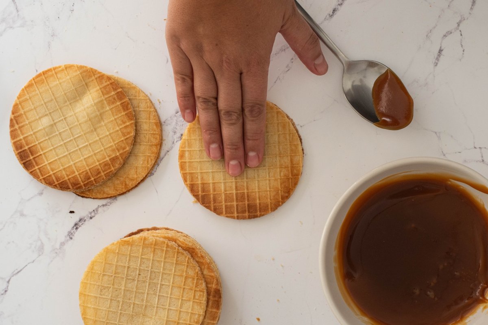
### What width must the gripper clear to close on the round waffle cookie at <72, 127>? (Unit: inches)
3.6 inches

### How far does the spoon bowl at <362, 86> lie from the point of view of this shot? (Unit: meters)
0.399 meters

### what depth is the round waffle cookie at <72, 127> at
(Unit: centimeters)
40.5 centimeters

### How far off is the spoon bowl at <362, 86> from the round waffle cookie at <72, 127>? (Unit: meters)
0.215 meters

